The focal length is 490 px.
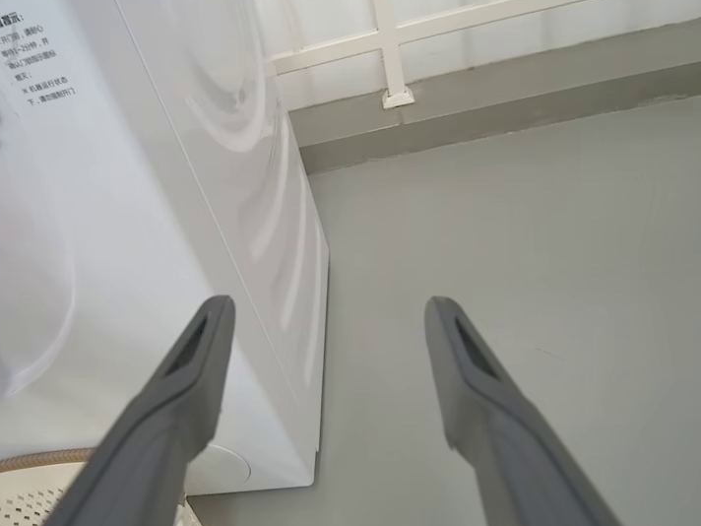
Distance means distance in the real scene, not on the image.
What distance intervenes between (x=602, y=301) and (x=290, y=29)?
2.613ft

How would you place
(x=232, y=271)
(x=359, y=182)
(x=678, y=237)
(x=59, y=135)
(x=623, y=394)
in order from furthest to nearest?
(x=359, y=182) > (x=678, y=237) > (x=623, y=394) > (x=232, y=271) > (x=59, y=135)

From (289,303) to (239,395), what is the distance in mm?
136

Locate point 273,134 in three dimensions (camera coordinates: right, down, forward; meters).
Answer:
(-0.094, -0.155, 0.572)

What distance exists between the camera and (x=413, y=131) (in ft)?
3.387

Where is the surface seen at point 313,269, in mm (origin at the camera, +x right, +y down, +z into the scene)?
(-53, 9, 675)

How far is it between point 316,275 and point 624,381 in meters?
0.390

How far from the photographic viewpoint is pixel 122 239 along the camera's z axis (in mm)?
312

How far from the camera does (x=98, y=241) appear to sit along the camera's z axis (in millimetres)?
313

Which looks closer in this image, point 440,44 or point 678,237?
point 678,237

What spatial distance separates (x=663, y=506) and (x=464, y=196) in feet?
1.828

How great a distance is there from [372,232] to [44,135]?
645mm

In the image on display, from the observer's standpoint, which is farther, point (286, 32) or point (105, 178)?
point (286, 32)

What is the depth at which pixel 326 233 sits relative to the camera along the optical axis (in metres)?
0.902

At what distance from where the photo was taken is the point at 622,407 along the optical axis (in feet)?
1.744

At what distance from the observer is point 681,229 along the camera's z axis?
0.704 m

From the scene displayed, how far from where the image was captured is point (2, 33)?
0.228 meters

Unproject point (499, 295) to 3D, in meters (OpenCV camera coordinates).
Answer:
(0.204, 0.043, 0.693)

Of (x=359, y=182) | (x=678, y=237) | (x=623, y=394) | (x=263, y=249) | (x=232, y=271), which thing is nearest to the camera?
(x=232, y=271)

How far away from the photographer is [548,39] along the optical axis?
112.6 cm

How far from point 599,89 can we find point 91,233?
0.996 meters

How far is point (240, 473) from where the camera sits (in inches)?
19.85

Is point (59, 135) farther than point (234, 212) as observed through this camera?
No
